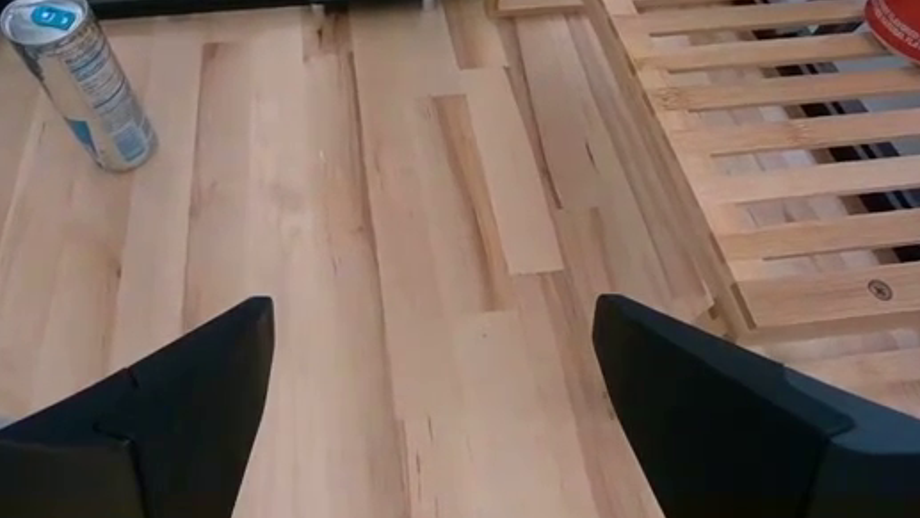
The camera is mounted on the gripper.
Q1. Were the silver can at 48,25 exchanged with an item placed at the very middle of the picture, in which direction, left or right, would the item be carried?
A: right
B: left
A1. B: left

Q2. If the photo were rotated 90 degrees counterclockwise, would the silver can at 48,25 appear below or above the red can at 915,0?
A: above
B: below
A2. B: below

Q3. Measuring sideways from the red can at 915,0, which edge of the frame, left or right, could a ruler reach only in the longest distance?
A: right
B: left
A3. B: left

